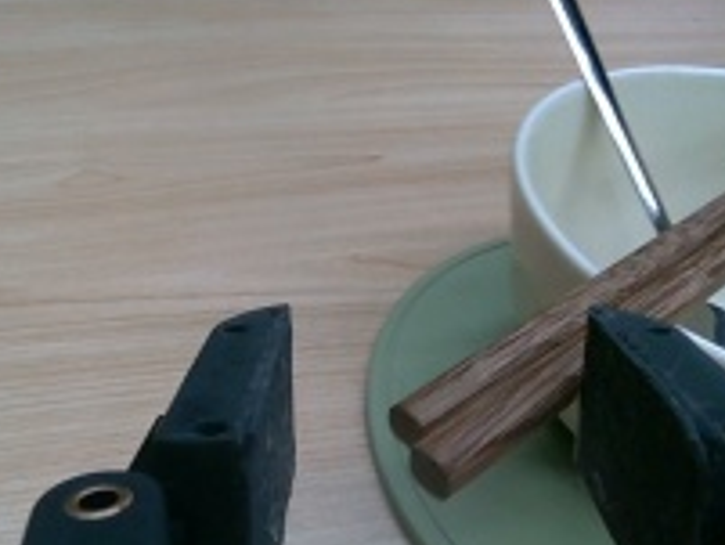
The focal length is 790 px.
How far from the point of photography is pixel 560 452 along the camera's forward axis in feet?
0.610

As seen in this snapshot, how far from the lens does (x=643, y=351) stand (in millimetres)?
85

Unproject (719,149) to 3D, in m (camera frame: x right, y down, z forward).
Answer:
(0.095, -0.033, 0.211)

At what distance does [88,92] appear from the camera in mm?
310

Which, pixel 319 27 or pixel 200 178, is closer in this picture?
pixel 200 178

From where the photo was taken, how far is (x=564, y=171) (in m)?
0.196

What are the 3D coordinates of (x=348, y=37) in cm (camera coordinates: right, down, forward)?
(-0.7, -10.8, 37.2)

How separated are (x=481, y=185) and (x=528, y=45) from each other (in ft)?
0.432

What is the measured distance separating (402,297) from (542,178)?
0.057 metres

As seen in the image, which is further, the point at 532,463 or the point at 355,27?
the point at 355,27

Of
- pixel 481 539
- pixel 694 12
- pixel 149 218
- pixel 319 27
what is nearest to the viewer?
pixel 481 539

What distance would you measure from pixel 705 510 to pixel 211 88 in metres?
0.284

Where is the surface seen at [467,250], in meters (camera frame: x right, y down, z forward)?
(0.033, -0.007, 0.246)

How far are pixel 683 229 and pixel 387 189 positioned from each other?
0.498 feet

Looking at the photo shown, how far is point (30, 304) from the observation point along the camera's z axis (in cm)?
21.5

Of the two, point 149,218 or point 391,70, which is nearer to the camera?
point 149,218

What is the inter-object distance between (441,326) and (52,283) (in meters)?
0.111

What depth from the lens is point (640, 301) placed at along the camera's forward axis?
0.115 m

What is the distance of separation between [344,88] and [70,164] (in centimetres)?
11.7

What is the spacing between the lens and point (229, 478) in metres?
0.072

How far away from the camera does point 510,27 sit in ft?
1.309

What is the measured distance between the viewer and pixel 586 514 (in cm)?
17.2

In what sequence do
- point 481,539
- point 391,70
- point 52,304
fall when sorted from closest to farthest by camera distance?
point 481,539, point 52,304, point 391,70
